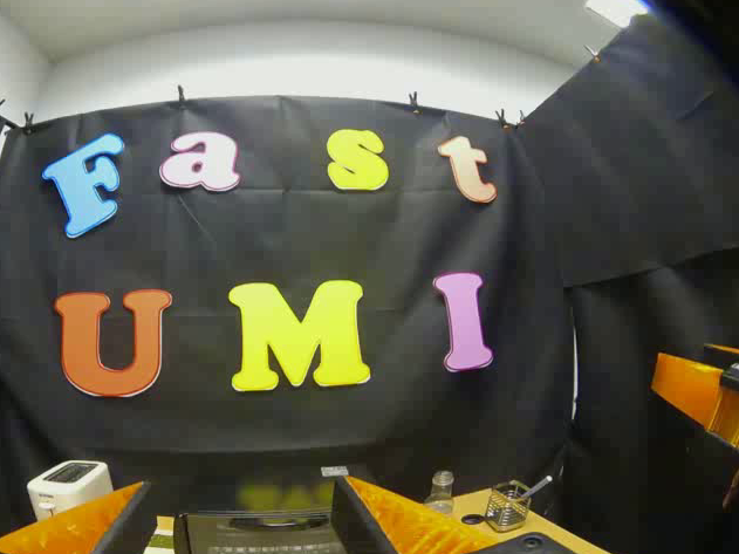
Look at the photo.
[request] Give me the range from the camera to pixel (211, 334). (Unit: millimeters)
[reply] roughly 785 mm
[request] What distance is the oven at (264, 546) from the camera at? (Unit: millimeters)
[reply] roughly 386 mm
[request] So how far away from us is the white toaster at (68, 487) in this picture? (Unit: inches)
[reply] roughly 14.8 in
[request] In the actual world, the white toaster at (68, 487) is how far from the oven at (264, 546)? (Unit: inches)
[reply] roughly 14.4 in
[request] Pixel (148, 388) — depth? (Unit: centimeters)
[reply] roughly 69.1 cm
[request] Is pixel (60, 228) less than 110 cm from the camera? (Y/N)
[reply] Y
